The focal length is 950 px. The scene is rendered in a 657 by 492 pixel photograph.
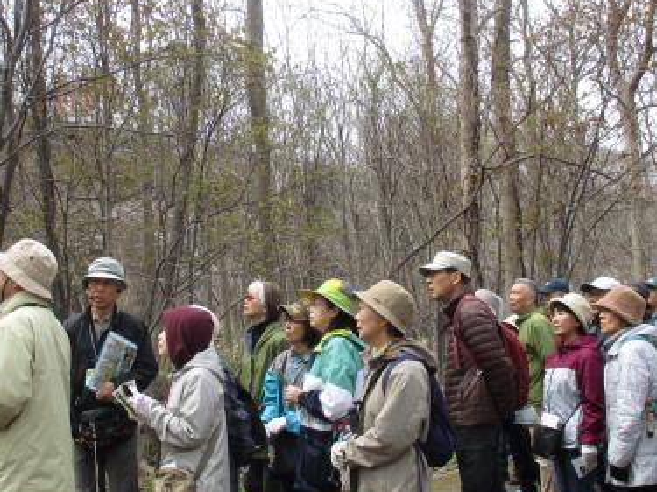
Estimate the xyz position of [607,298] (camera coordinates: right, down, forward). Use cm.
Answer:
(155, 29, 543)

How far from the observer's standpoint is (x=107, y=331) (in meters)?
5.67

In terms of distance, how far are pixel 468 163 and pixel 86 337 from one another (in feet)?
19.6

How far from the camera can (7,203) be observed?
10.1m

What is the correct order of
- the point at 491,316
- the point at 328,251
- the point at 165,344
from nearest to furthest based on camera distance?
the point at 165,344 < the point at 491,316 < the point at 328,251

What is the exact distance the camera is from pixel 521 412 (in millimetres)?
6519

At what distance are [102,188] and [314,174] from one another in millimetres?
4786

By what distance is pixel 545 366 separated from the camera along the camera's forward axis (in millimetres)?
7038

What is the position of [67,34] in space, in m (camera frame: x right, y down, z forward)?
(-2.71, -2.20, 9.66)

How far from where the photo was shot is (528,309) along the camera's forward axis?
312 inches

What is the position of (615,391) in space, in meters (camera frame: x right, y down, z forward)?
(1.56, 0.79, 5.29)

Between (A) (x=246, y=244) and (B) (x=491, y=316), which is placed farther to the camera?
(A) (x=246, y=244)

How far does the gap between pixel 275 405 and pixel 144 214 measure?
556 cm

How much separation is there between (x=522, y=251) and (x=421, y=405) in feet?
25.8

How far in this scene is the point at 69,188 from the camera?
10414 mm

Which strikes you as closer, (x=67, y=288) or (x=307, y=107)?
(x=67, y=288)

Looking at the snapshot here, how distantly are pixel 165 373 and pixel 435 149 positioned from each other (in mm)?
4793

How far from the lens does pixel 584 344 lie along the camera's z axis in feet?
19.3

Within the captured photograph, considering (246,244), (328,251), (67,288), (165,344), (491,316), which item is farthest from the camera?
(328,251)

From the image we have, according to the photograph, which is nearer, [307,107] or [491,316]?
[491,316]

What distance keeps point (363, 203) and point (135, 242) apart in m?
6.33

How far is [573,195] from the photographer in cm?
1144

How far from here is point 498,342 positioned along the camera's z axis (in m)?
5.33
